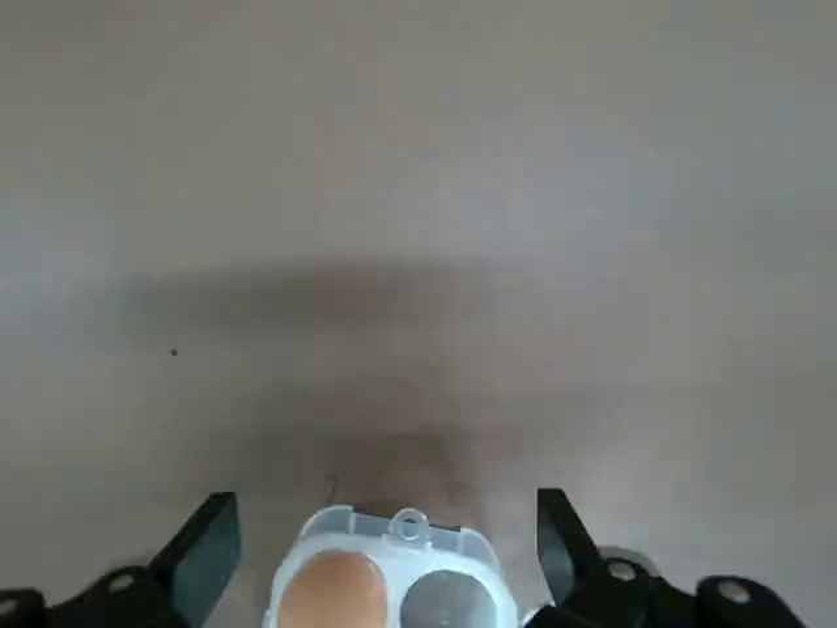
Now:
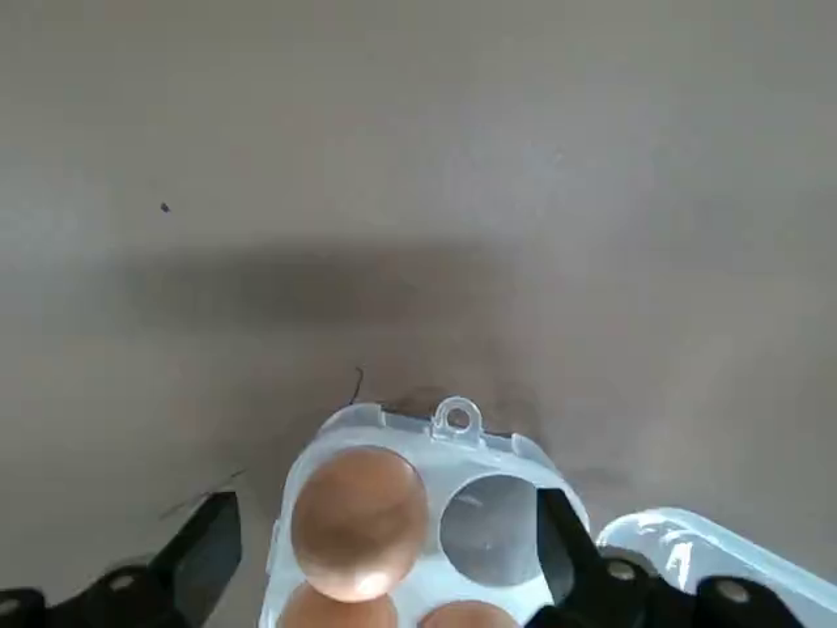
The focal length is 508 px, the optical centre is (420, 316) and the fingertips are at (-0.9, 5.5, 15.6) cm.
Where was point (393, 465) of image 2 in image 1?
[359, 565]
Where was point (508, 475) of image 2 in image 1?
[451, 570]
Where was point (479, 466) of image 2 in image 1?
[427, 564]
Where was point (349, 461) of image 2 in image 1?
[324, 563]
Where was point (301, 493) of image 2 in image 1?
[285, 595]
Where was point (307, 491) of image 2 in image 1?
[290, 593]
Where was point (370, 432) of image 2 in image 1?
[341, 538]
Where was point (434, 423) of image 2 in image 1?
[391, 530]
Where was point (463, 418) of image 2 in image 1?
[413, 526]
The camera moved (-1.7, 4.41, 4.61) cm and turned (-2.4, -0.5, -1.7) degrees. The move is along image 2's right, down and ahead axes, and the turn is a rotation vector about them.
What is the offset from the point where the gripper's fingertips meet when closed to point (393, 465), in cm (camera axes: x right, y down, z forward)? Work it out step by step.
In image 1: (359, 565)
Lens distortion: small
Corrected for the turn = (359, 565) rotated by (2.4, 0.5, 1.7) degrees = (358, 537)
Disparity in y = 537 - 465 = 72 px
Pixels from centre = 537 - 316 = 221 px
Depth = (focal length * move down - pixels from centre * move ahead) / disparity = (508 * 4.41 - 221 * 4.61) / 72 = (2240.28 - 1018.81) / 72 = 1221.47 / 72 = 17.0 cm
Right of the camera = (x - centre x) * depth / focal length = (393 - 420) * 17.0 / 508 = -0.9 cm
Down from the camera = (y - centre y) * depth / focal length = (465 - 316) * 17.0 / 508 = 5.0 cm
Offset = (right, down, depth) - fingertips = (-0.9, 5.0, 17.0) - (-0.9, 5.5, 15.6) = (0.0, -0.5, 1.4) cm
Between the fingers? maybe
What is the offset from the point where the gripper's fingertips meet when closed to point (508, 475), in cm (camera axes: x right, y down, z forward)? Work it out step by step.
In image 1: (451, 570)
Lens distortion: small
Corrected for the turn = (451, 570) rotated by (2.4, 0.5, 1.7) degrees = (448, 545)
Disparity in y = 545 - 475 = 70 px
Pixels from centre = 545 - 316 = 229 px
Depth = (focal length * move down - pixels from centre * move ahead) / disparity = (508 * 4.41 - 229 * 4.61) / 70 = (2240.28 - 1055.69) / 70 = 1184.59 / 70 = 16.9 cm
Right of the camera = (x - centre x) * depth / focal length = (508 - 420) * 16.9 / 508 = 2.9 cm
Down from the camera = (y - centre y) * depth / focal length = (475 - 316) * 16.9 / 508 = 5.3 cm
Offset = (right, down, depth) - fingertips = (2.9, 5.3, 16.9) - (-0.9, 5.5, 15.6) = (3.8, -0.2, 1.3) cm
Between the fingers? maybe
